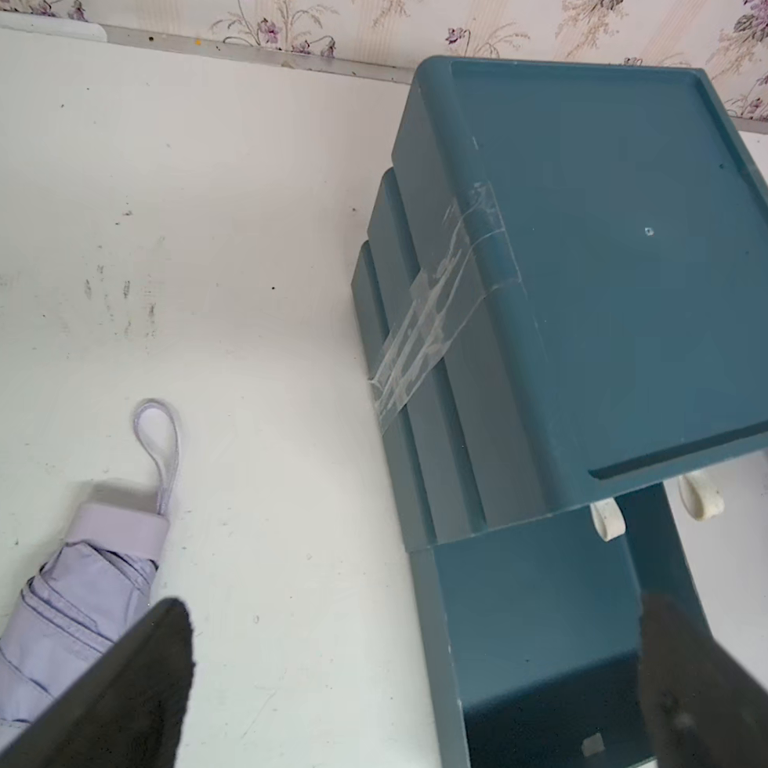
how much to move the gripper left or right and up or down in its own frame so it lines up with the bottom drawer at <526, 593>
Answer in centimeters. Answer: To line the gripper up with the bottom drawer at <526, 593> in its own frame, it should move 7.6 centimetres to the right and 25.8 centimetres down.
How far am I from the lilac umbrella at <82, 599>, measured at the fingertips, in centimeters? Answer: The distance from the fingertips to the lilac umbrella at <82, 599> is 29.2 centimetres.
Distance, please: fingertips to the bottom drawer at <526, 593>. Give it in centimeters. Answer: The separation between the fingertips and the bottom drawer at <526, 593> measures 33.7 centimetres.
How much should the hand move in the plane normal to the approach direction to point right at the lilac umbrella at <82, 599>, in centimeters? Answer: The alignment correction needed for the lilac umbrella at <82, 599> in gripper coordinates is 19.2 centimetres to the left and 17.4 centimetres down.
